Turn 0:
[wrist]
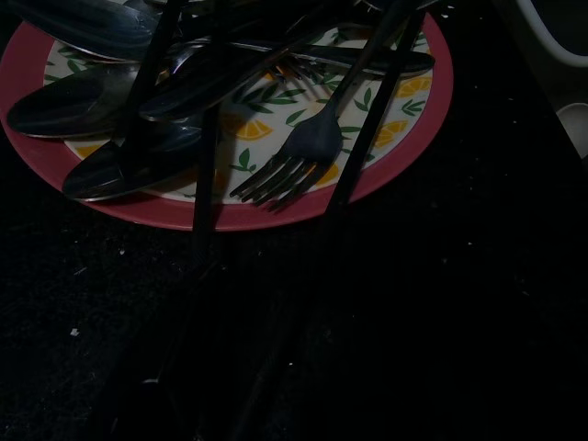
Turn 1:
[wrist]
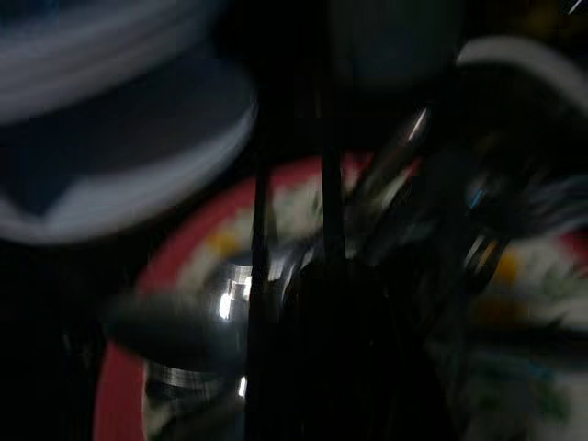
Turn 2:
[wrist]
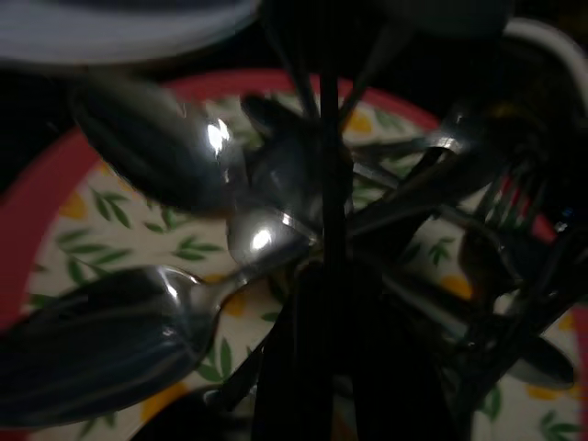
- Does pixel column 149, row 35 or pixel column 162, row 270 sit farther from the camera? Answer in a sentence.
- From the camera's viewpoint, the farther of pixel column 149, row 35 and pixel column 162, row 270 is pixel column 149, row 35.
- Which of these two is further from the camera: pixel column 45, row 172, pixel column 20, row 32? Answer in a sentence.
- Out of pixel column 45, row 172 and pixel column 20, row 32, the one further from the camera is pixel column 20, row 32.
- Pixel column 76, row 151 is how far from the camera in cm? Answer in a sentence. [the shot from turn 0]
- Along the camera's viewing axis, pixel column 76, row 151 is 14.9 cm out.
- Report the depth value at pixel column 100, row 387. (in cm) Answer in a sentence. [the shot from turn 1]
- Looking through the camera, pixel column 100, row 387 is about 16.1 cm away.
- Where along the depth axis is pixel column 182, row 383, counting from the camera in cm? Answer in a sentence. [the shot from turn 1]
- The picture puts pixel column 182, row 383 at a depth of 14.5 cm.
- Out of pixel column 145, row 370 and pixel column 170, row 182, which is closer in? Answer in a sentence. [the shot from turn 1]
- Between pixel column 145, row 370 and pixel column 170, row 182, the lens is nearest to pixel column 145, row 370.
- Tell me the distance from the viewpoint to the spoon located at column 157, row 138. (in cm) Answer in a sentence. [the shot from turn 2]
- The spoon located at column 157, row 138 lies at roughly 13.5 cm from the camera.
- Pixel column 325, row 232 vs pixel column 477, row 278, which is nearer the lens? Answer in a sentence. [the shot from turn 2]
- In the depth comparison of pixel column 325, row 232 and pixel column 477, row 278, the closer one is pixel column 325, row 232.
